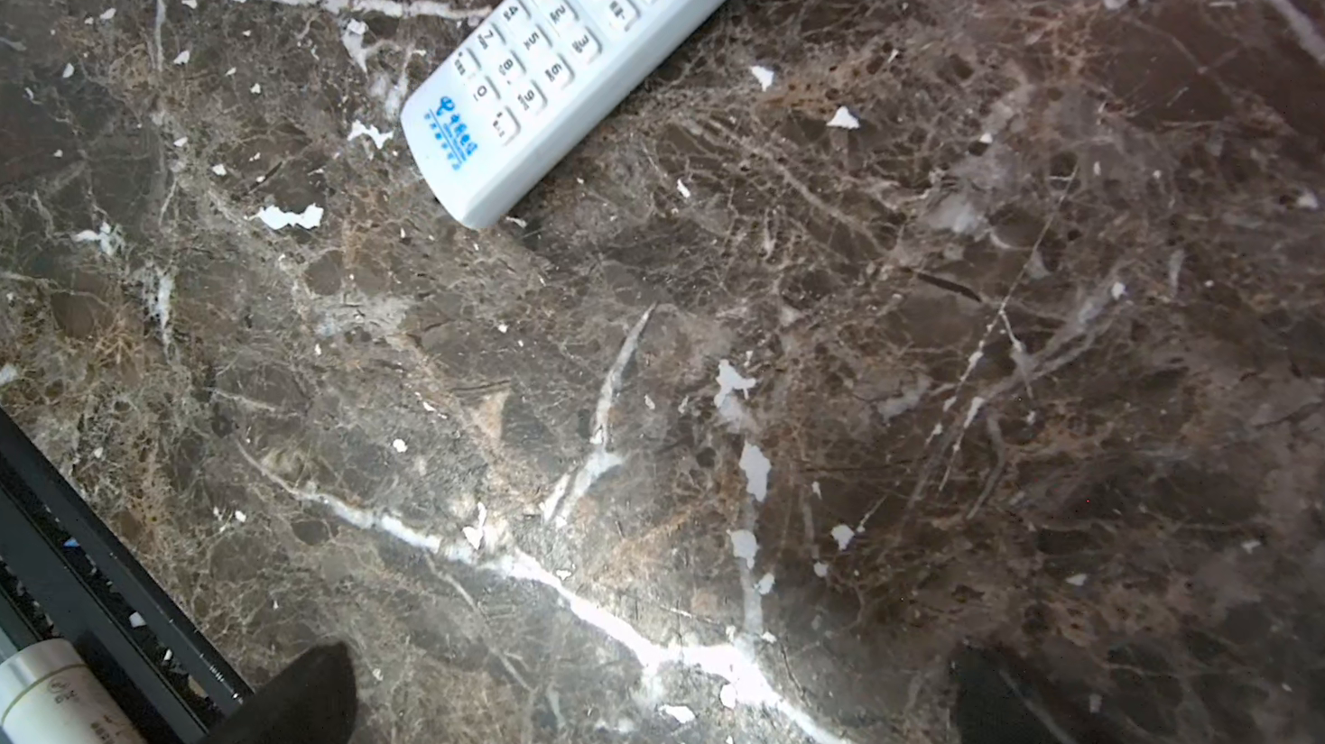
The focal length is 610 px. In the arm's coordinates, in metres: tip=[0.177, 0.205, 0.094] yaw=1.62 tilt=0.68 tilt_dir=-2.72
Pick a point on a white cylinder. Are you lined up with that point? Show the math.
White cylinder: pixel (64, 730)
Going straight down, the gripper lands at: (731, 571)
Error right in the image: about -0.231 m
Error up in the image: about -0.056 m
Image right, in the arm's axes = (cos(yaw), sin(yaw)) = (cos(1.62), sin(1.62)) = (-0.049, 0.999)
Image up, in the arm's axes = (-sin(yaw), cos(yaw)) = (-0.999, -0.049)
Move = error right * image right + error up * image up = -0.231 * (-0.049, 0.999) + (-0.056) * (-0.999, -0.049) = (0.067, -0.228) m
Target = tip + move = (0.177, 0.205) + (0.067, -0.228) = (0.244, -0.023) m
Length of the move = sqrt(0.067^2 + (-0.228)^2) = 0.238 m
Lined up (within 0.02 m)? 0.238 >= 0.02, so no
